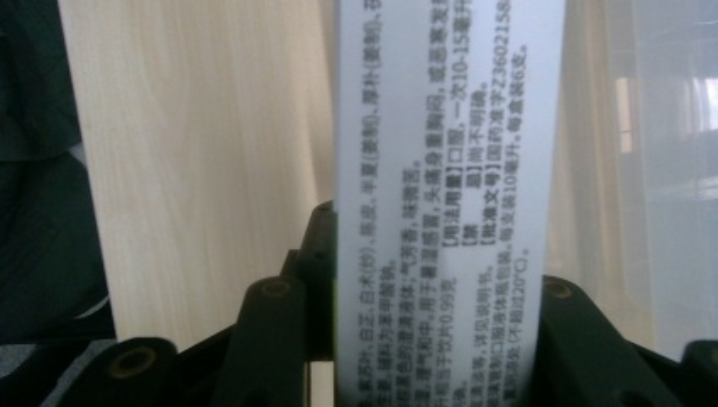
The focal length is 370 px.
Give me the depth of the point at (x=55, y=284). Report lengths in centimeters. That's 33 cm.
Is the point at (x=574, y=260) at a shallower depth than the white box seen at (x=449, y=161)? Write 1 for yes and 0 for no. 0
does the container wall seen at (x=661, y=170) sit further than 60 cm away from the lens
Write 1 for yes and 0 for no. 0
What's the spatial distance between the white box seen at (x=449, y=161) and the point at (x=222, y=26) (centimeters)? approx 27 cm
